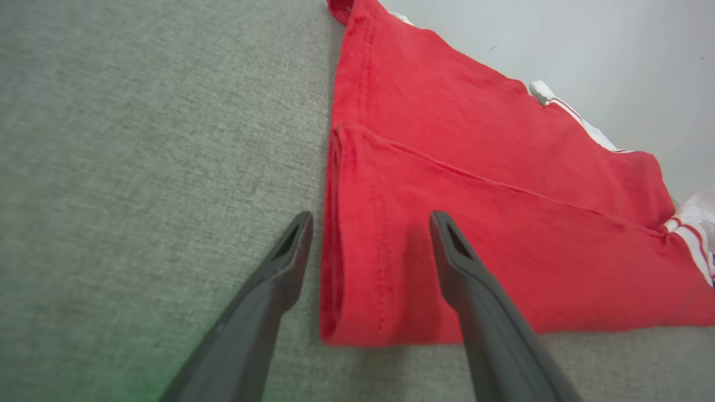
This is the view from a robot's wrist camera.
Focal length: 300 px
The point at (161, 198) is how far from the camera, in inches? 3.5
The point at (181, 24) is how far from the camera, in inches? 5.2
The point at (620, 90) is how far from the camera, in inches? 22.0
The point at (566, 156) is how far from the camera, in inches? 9.7
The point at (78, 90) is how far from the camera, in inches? 3.7
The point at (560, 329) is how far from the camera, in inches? 5.4
